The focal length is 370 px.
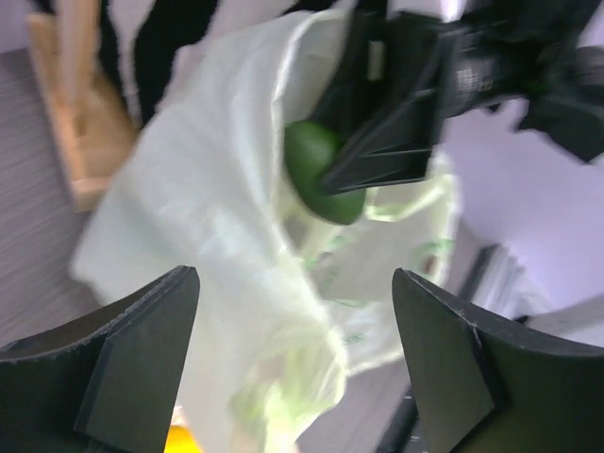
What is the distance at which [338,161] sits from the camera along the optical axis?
0.24 m

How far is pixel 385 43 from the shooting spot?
0.26 meters

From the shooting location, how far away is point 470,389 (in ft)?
0.27

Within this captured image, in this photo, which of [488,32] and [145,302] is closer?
[145,302]

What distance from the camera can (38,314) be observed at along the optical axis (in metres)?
0.37

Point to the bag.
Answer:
(236, 236)

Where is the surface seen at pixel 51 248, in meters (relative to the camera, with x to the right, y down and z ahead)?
(-0.274, 0.022, 0.400)

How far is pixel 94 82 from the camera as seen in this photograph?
47.5cm

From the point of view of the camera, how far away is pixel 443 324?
9.7 cm

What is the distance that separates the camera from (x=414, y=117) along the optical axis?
0.24 m

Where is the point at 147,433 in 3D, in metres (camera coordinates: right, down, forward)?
(-0.042, 0.055, 0.099)

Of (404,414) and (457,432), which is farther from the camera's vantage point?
(404,414)

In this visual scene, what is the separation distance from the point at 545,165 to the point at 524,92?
20.07 inches

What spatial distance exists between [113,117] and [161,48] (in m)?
0.14

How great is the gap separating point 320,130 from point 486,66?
0.427ft

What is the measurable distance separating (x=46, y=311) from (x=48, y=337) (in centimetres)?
37.2

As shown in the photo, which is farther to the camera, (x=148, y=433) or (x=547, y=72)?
(x=547, y=72)

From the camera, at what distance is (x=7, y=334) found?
357mm
